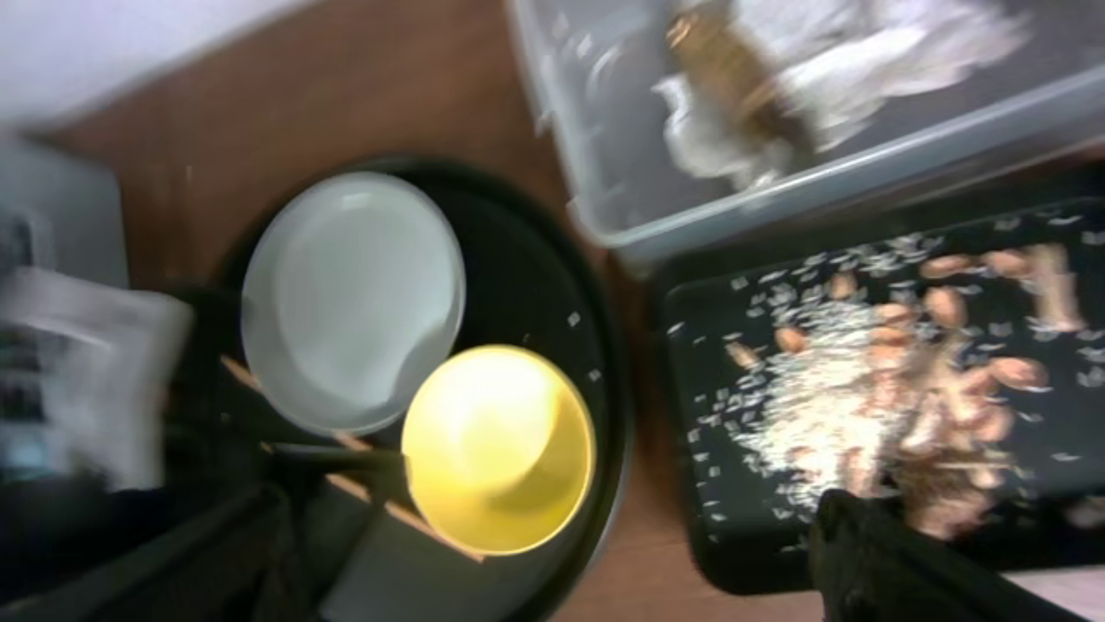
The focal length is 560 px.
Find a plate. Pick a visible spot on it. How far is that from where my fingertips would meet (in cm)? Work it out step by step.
Where the fingertips would meet: pixel (546, 516), depth ~ 9.5 cm
Plate: pixel (354, 294), depth ~ 42.5 cm
Ahead = object depth - fingertip depth = 42.5 - 9.5 = 33.0 cm
Right of the fingertips ~ -14.6 cm
Down from the fingertips ~ -4.7 cm
Straight-line distance = sqrt(ahead**2 + right**2 + down**2) = sqrt(33.0**2 + (-14.6)**2 + (-4.7)**2) = 36.4 cm
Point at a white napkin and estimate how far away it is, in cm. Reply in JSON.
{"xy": [864, 71], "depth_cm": 33.1}
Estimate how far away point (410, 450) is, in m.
0.345
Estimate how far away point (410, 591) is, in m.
0.383
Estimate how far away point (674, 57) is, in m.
0.368
